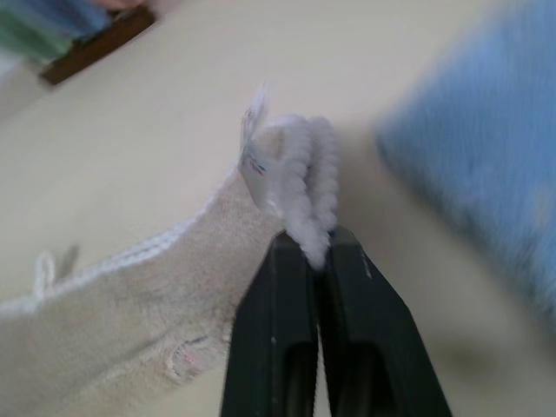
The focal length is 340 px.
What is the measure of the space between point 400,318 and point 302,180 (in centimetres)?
4.3

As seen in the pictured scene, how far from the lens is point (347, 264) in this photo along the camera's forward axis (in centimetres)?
6.9

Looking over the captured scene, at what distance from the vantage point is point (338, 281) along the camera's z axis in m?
0.066

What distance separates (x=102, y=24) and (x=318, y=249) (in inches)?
19.45

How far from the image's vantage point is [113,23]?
427 mm

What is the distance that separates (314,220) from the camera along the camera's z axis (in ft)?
0.267

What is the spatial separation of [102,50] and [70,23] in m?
0.044

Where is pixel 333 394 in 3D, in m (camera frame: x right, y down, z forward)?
(0.012, 0.037, 0.067)

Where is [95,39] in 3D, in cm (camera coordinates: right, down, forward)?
(-23.2, -21.9, 44.0)

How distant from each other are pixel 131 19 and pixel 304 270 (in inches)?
18.09

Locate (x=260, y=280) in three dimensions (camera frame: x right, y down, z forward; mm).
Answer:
(-3, 14, 68)

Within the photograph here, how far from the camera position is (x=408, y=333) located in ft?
0.200

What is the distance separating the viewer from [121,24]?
0.421 metres

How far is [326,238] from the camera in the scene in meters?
0.077

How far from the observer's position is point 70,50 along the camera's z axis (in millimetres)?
460

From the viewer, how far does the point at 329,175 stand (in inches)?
3.84
